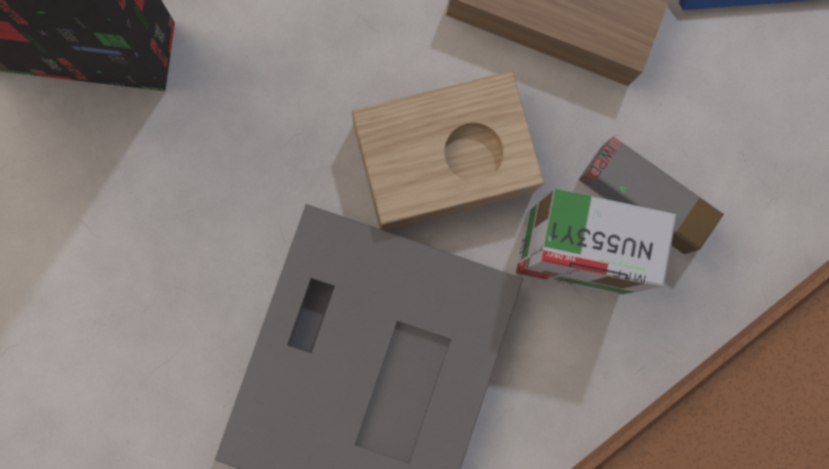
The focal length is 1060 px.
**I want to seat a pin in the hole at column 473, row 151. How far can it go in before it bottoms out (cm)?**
1cm

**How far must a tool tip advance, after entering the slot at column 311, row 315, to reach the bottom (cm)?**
2cm

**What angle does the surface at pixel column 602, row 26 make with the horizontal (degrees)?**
0°

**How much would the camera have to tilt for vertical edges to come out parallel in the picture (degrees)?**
84°

